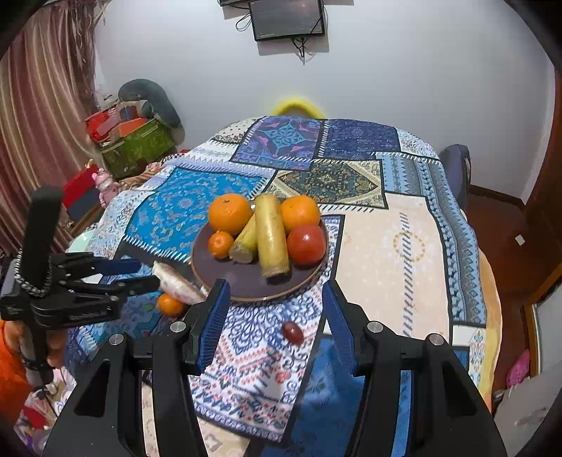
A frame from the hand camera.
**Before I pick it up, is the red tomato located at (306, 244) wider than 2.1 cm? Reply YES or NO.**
YES.

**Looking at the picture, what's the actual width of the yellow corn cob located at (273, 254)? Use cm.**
About 3.5 cm.

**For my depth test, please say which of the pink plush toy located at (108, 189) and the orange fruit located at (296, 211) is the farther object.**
The pink plush toy.

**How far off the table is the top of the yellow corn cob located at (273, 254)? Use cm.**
About 6.6 cm.

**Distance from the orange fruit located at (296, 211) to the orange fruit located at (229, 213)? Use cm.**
About 9.5 cm.

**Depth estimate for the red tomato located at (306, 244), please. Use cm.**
About 24.9 cm.

